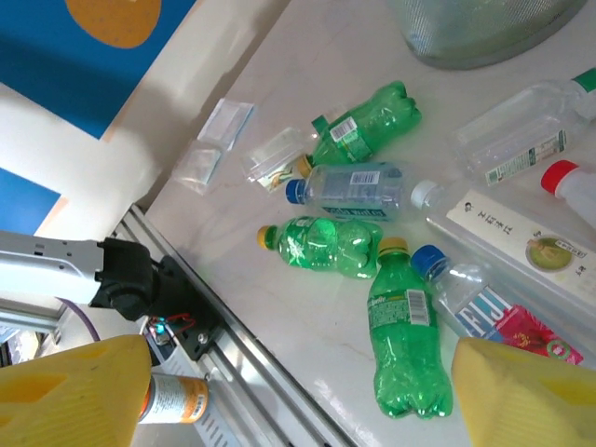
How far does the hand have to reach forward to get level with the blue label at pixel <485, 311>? I'd say 15.2 centimeters.
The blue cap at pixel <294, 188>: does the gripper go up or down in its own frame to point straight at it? You'd move down.
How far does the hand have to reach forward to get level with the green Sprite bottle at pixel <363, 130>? I'd say 36.2 centimeters.
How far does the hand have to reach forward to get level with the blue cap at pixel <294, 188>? I'd say 36.5 centimeters.
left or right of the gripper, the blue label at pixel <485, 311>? That's right.
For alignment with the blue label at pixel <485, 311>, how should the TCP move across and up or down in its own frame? You'd move 14.3 centimeters right and 11.4 centimeters down.
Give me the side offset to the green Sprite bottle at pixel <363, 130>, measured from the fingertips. Just about 7.4 centimeters right.
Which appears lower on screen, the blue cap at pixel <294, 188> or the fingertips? In the shot, the fingertips appear lower than the blue cap at pixel <294, 188>.
